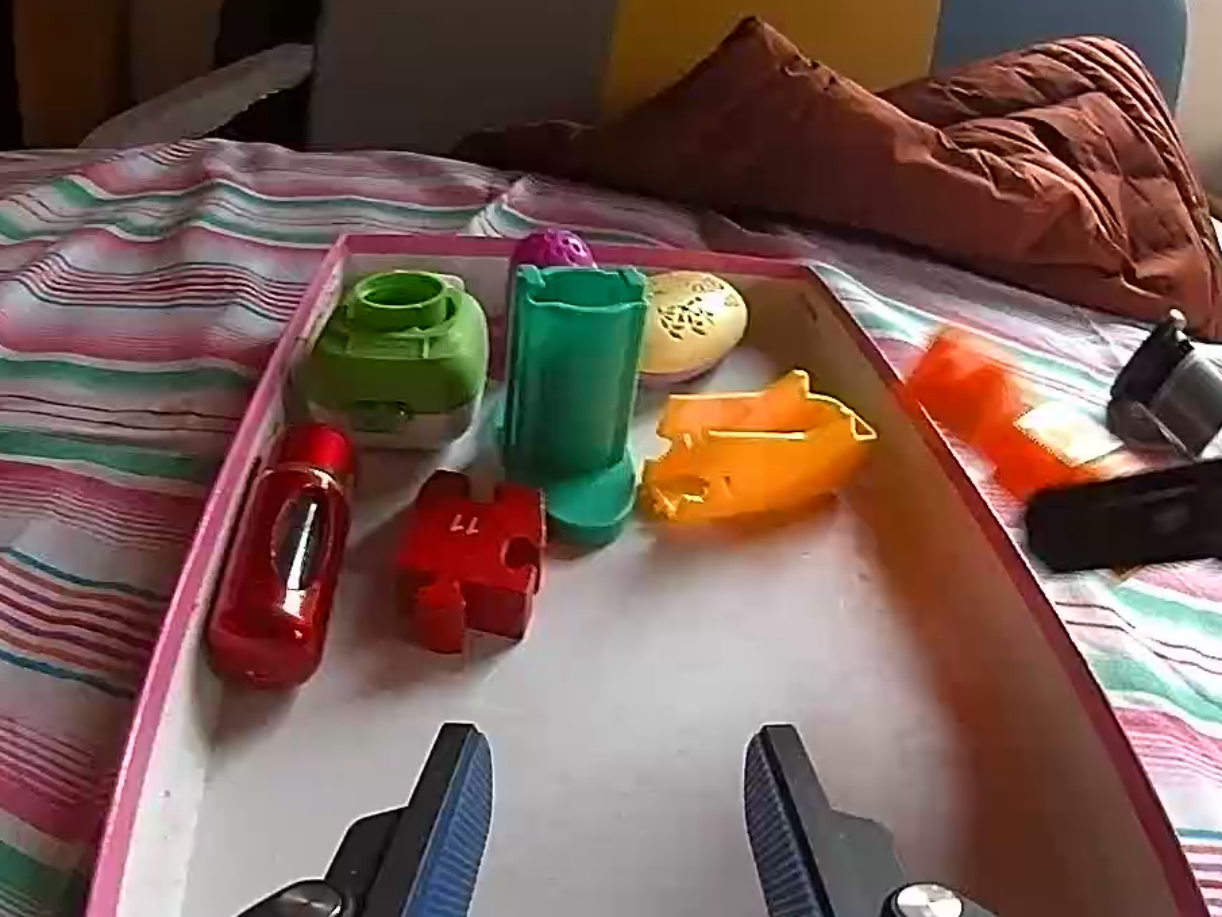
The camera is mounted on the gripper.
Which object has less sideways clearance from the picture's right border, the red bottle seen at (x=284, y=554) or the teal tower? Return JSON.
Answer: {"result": "the teal tower"}
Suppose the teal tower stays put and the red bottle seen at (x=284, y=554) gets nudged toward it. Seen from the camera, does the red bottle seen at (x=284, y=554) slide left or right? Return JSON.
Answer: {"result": "right"}
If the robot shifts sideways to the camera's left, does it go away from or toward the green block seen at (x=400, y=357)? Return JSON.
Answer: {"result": "toward"}
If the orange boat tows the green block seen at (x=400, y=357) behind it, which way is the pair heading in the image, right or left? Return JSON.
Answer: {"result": "right"}
